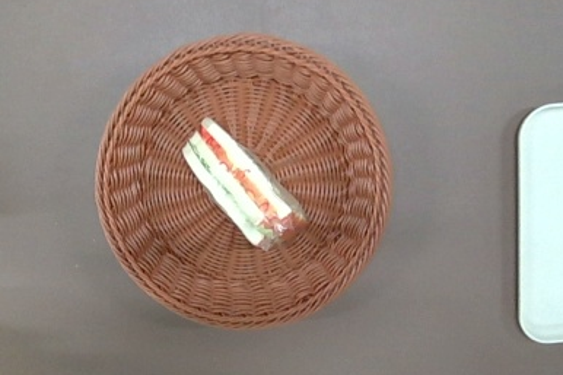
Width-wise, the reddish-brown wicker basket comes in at 29.2cm.
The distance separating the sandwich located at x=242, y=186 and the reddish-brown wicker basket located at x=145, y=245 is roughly 15.0cm.
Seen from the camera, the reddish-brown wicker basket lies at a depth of 60.3cm.
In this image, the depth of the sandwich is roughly 51.3cm.
